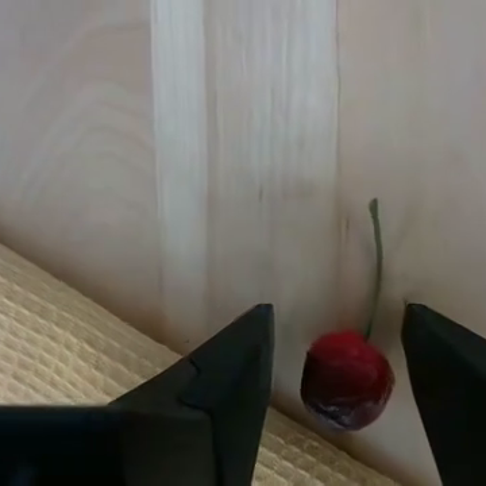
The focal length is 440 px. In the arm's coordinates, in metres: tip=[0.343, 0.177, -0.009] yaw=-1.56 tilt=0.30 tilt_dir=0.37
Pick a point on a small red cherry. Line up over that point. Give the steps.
Small red cherry: pixel (348, 381)
Where the gripper would land: (342, 323)
Offset right in the picture ≈ 0.002 m
Offset up in the picture ≈ -0.010 m
Picture right, in the arm's axes = (cos(yaw), sin(yaw)) = (cos(-1.56), sin(-1.56)) = (0.011, -1.000)
Picture up, in the arm's axes = (-sin(yaw), cos(yaw)) = (1.000, 0.011)
Move = offset right · picture right + offset up · picture up = 0.002 · (0.011, -1.000) + (-0.010) · (1.000, 0.011) = (-0.010, -0.002) m
Goal = tip + move = (0.343, 0.177) + (-0.010, -0.002) = (0.333, 0.175) m
Length of the move = √((-0.010)² + (-0.002)²) = 0.010 m
Already lined up (within 0.02 m)? 0.010 < 0.02, so yes
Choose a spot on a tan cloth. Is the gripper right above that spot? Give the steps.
Tan cloth: pixel (2, 336)
Where the gripper would land: (342, 323)
Offset right in the picture ≈ -0.078 m
Offset up in the picture ≈ -0.001 m
Picture right, in the arm's axes = (cos(yaw), sin(yaw)) = (cos(-1.56), sin(-1.56)) = (0.011, -1.000)
Picture up, in the arm's axes = (-sin(yaw), cos(yaw)) = (1.000, 0.011)
Move = offset right · picture right + offset up · picture up = -0.078 · (0.011, -1.000) + (-0.001) · (1.000, 0.011) = (-0.002, 0.078) m
Goal = tip + move = (0.343, 0.177) + (-0.002, 0.078) = (0.341, 0.255) m
Length of the move = √((-0.002)² + 0.078²) = 0.078 m
Lined up (within 0.02 m)? 0.078 ≥ 0.02, so no
